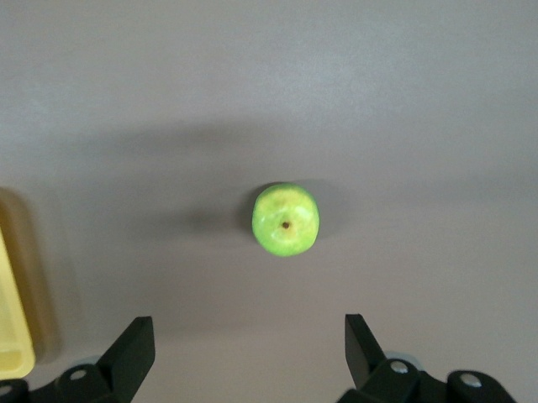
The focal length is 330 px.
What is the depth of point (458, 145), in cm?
38.5
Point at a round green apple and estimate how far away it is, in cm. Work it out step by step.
Location: (284, 214)
Edges: (285, 183), (285, 255)
Size in the image = 255 − 183 = 72 px
Actual size ≈ 7.9 cm
Depth = focal length × actual size / size in the image = 330 × 7.9 / 72 = 36.2 cm
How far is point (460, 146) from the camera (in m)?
0.385
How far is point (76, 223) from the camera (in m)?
0.408
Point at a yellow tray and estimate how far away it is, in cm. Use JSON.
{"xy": [18, 358], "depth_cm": 44.3}
